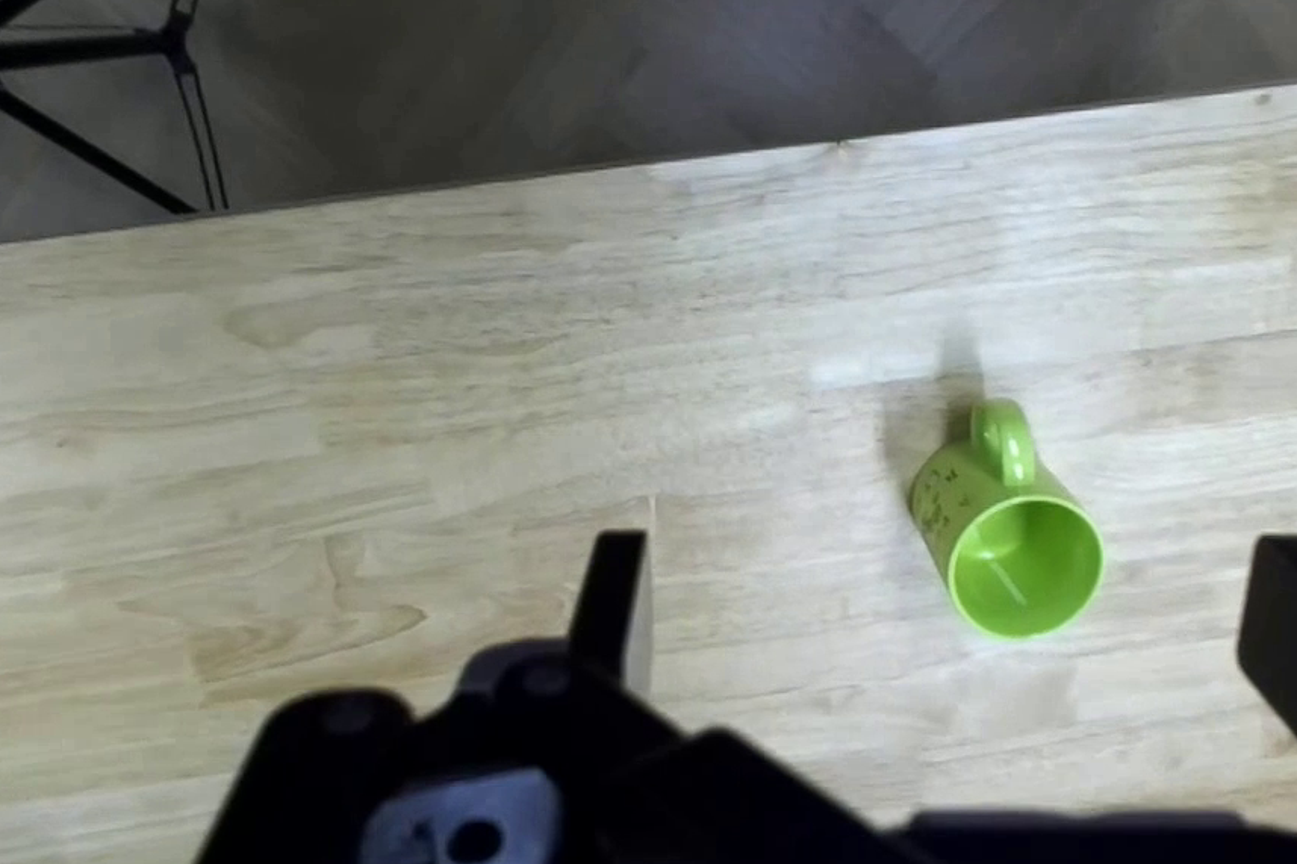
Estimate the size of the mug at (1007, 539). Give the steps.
Physical size ≈ 11.8 cm
Opposite edges: (949, 445), (1061, 625)
Size in the image = √((1061 - 949)² + (625 - 445)²) = 212 px
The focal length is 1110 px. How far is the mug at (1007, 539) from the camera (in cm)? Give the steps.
Distance from the camera = focal length × physical size / size in the image = 1110 × 11.8 / 212 = 61.8 cm
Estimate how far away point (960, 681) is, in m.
0.723
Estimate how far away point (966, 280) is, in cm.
62.4
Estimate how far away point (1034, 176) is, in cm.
60.6
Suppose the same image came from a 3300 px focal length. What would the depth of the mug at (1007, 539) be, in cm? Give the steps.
Distance from the camera = focal length × physical size / size in the image = 3300 × 11.8 / 212 = 183.7 cm
